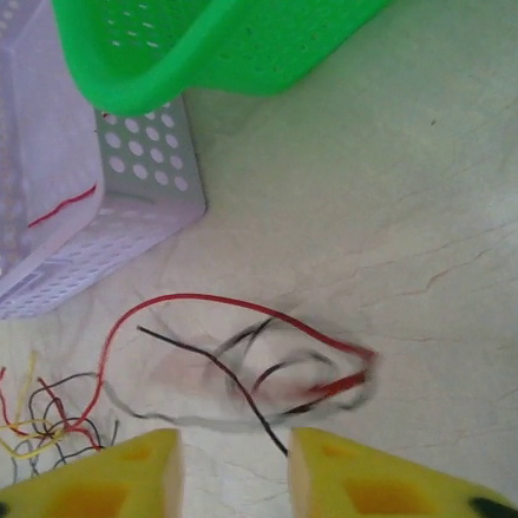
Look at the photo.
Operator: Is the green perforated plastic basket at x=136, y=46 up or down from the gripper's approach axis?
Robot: up
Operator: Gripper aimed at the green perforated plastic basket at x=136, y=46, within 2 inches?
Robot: no
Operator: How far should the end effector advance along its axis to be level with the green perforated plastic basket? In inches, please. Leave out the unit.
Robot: 7.5
